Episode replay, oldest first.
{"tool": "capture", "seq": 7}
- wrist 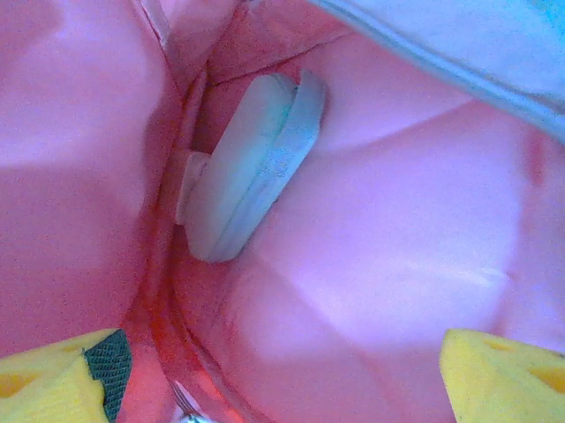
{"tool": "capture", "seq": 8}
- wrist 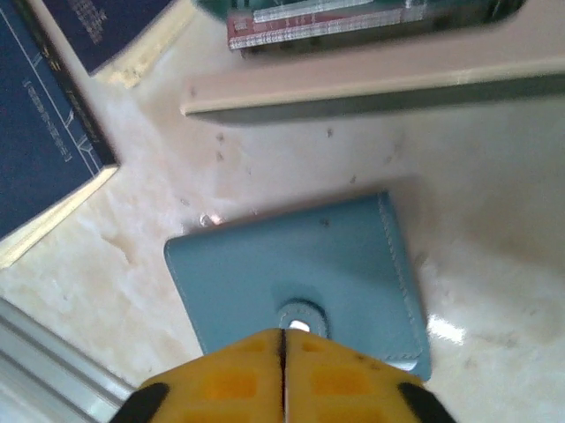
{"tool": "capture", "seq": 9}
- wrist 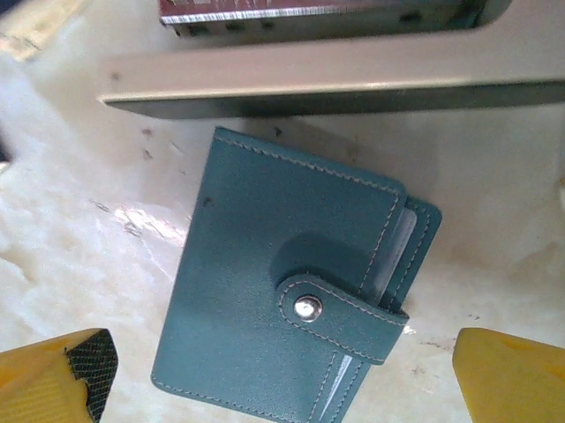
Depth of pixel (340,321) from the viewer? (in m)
Roughly 0.109 meters.
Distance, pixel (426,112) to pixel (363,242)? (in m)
Roughly 0.050 meters.
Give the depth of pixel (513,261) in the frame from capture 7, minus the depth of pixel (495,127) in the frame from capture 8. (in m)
0.037 meters.
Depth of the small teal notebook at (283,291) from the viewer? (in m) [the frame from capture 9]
Roughly 0.109 meters.
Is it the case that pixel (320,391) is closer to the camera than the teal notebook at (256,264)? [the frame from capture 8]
Yes.
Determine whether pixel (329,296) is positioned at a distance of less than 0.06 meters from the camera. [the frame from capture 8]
No.
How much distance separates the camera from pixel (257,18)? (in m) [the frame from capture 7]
Roughly 0.271 meters.
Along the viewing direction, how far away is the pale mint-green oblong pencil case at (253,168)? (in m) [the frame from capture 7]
Roughly 0.263 meters.
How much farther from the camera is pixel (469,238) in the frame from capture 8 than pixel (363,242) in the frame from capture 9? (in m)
0.024 meters.
